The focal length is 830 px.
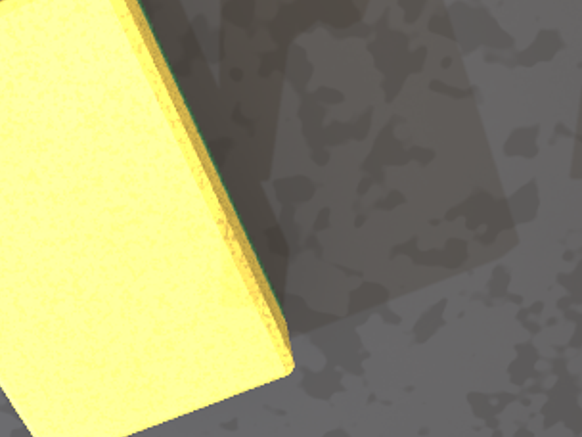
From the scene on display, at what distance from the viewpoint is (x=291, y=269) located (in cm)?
18.7

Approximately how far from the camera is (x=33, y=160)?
0.475 feet

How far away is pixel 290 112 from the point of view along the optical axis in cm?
17.3

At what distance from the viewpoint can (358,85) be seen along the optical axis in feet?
0.567

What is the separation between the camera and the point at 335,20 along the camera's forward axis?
167 millimetres

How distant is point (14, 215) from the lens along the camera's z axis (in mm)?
148

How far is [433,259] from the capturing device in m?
0.189

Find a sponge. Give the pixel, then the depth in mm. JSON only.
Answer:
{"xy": [67, 207], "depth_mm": 149}
